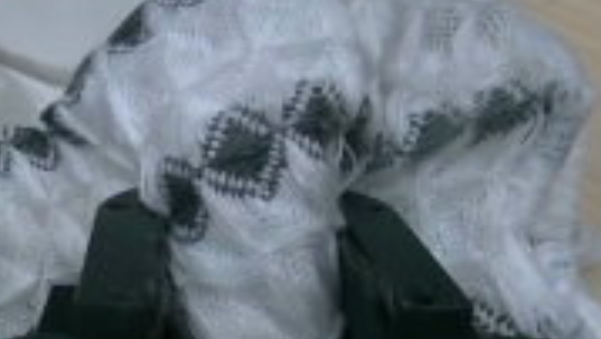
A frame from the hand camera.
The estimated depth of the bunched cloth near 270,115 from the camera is 3 inches.
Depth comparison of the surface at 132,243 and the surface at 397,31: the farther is the surface at 397,31.
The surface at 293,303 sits 3 inches from the camera.
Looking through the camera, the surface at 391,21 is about 4 inches away.
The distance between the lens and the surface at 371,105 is 4 inches.
